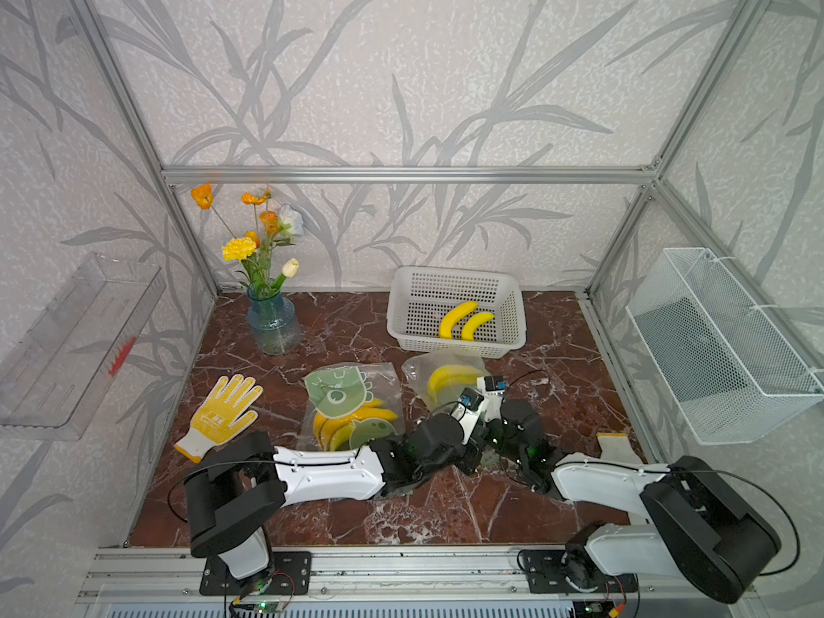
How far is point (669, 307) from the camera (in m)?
1.053
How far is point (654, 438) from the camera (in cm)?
97.3
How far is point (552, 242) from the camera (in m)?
1.152
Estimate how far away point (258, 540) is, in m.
0.576
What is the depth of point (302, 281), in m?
1.255
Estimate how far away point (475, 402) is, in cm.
67.6
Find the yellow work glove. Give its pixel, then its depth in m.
(225, 413), 0.958 m
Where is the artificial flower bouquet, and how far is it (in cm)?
(254, 251), 87.9 cm
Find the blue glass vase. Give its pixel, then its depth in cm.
(273, 323), 100.3 cm
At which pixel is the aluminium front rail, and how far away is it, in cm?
(116, 573), 76.0 cm
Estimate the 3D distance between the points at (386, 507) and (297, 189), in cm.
78.3
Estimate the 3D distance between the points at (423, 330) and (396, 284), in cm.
15.2
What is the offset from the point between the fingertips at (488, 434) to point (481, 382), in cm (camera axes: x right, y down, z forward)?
-0.5, -9.6, 3.5
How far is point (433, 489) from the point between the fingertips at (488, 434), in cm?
18.7
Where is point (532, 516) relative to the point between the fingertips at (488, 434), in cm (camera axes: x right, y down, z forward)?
10.2, 18.1, 4.2
